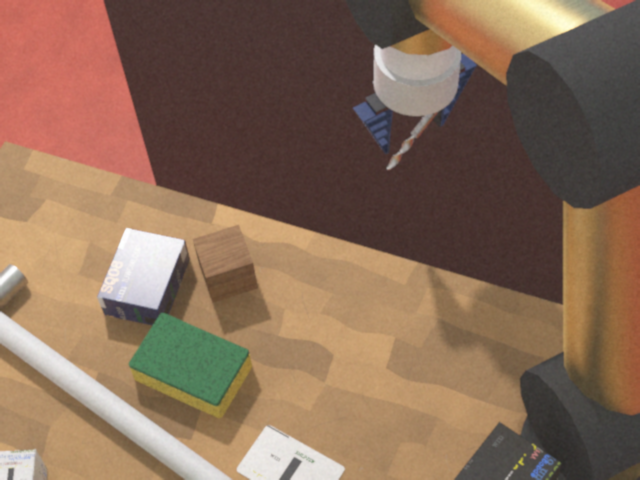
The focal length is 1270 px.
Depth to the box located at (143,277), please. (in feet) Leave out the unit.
4.1
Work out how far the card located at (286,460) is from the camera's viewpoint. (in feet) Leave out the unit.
3.8
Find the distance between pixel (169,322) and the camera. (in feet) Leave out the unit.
4.0
